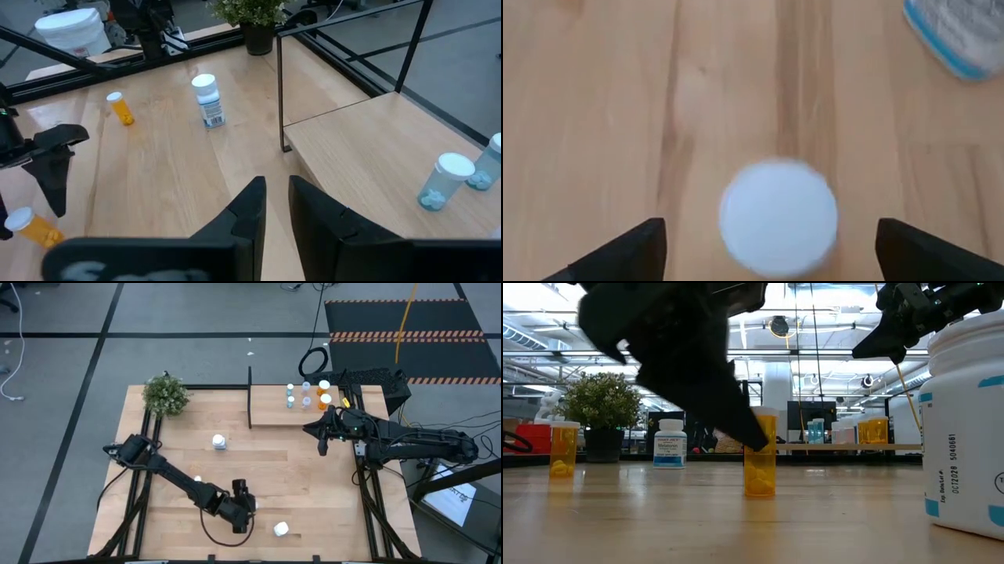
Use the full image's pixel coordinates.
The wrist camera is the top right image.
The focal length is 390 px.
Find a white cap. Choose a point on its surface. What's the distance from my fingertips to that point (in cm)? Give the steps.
Where the fingertips would meet: pixel (770, 241), depth ~ 11.0 cm
White cap: pixel (777, 216), depth ~ 8.4 cm
Ahead = object depth - fingertip depth = 8.4 - 11.0 = -2.6 cm
Right of the fingertips ~ -0.1 cm
Down from the fingertips ~ -1.0 cm
Total distance = sqrt(ahead**2 + right**2 + down**2) = sqrt((-2.6)**2 + (-0.1)**2 + (-1.0)**2) = 2.8 cm
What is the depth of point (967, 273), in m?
0.07
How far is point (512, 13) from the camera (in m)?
0.20
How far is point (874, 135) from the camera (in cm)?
15.2
